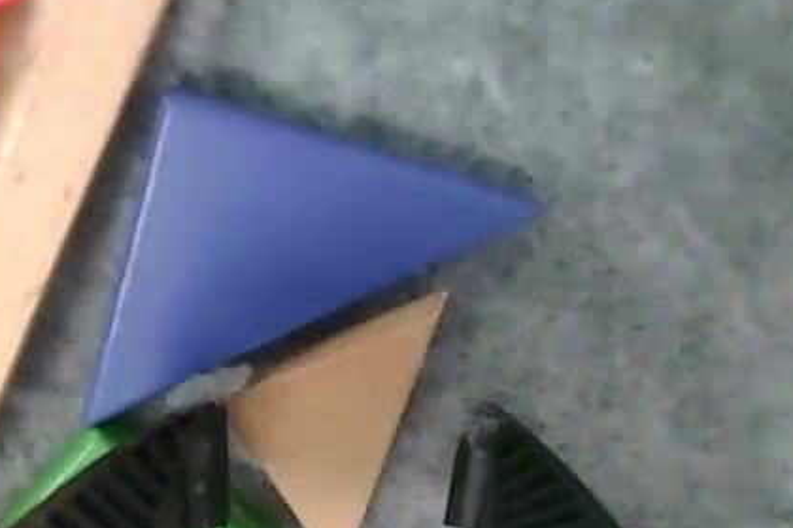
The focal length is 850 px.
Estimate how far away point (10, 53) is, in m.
0.100
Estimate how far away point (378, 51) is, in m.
0.105
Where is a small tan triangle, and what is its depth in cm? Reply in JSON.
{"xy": [333, 396], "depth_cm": 11.5}
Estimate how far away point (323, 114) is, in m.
0.108
